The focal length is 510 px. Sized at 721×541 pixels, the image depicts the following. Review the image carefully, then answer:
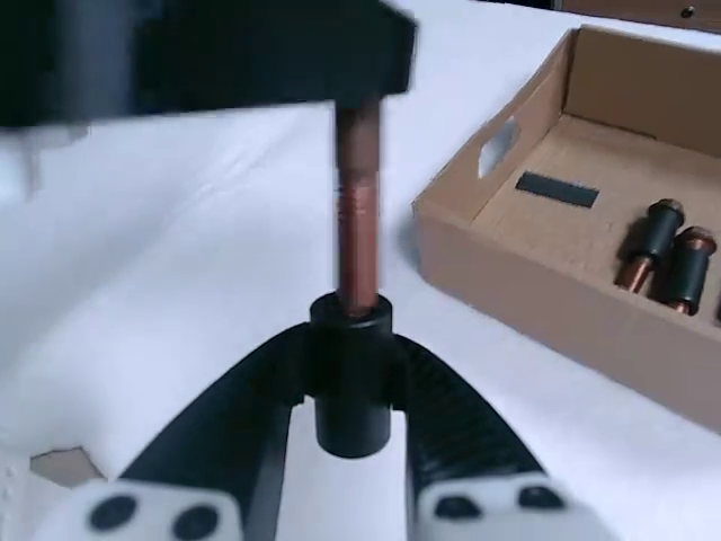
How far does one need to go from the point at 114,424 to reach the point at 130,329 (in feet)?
0.20

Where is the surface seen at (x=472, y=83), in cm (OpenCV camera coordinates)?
(8.5, -15.5, 42.3)

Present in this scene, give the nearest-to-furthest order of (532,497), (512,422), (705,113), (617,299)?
(532,497) < (617,299) < (512,422) < (705,113)

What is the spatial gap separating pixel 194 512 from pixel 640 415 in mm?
229

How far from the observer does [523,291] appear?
24.8 centimetres

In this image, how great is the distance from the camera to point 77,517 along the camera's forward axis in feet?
0.23

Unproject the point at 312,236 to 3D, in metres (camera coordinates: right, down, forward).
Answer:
(-0.039, -0.023, 0.344)

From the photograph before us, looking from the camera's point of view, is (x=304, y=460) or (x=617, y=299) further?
(x=304, y=460)

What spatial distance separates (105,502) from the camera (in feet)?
0.24

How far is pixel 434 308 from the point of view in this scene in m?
0.29

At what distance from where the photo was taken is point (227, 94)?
8.9 centimetres

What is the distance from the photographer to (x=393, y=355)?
0.13 meters

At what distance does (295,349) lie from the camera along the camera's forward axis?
0.420 ft

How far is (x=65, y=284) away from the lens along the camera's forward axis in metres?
0.35

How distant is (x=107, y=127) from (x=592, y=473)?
46.7 centimetres

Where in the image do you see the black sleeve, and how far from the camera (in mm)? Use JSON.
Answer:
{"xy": [352, 384], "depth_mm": 127}

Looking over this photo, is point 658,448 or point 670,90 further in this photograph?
point 670,90

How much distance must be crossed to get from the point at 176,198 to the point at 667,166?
0.34 m
